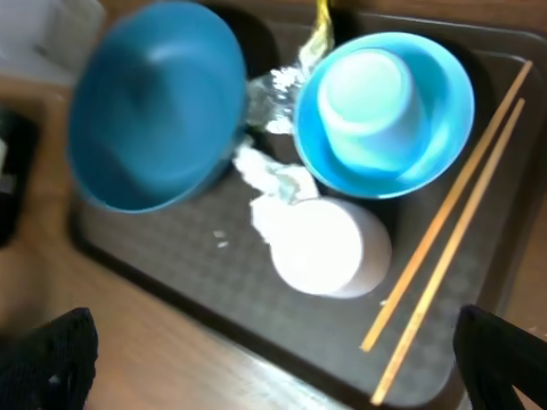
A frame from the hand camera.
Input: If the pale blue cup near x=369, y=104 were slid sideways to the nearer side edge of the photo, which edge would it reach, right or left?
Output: right
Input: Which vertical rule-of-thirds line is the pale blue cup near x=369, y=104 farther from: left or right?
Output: left
